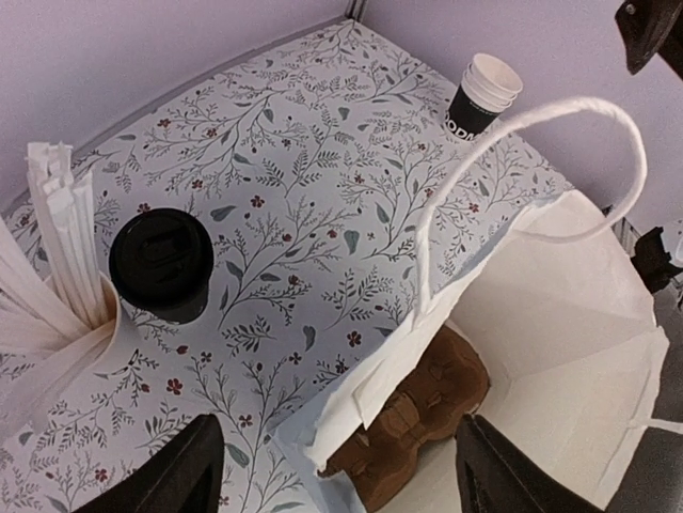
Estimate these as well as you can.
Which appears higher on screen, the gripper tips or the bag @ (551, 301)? the bag @ (551, 301)
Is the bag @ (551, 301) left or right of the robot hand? right
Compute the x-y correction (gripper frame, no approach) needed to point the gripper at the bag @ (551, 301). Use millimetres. right 157; down 49
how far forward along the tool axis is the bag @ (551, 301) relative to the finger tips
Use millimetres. 137
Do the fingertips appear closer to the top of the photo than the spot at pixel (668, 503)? yes
